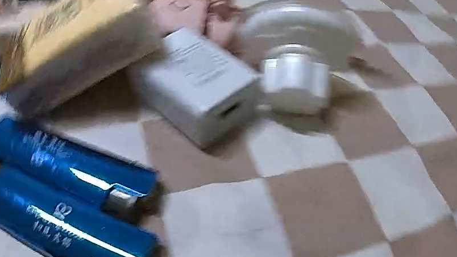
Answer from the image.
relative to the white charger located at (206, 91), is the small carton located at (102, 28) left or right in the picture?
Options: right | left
left
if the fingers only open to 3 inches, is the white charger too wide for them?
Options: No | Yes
No
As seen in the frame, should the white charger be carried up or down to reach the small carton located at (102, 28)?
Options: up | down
up
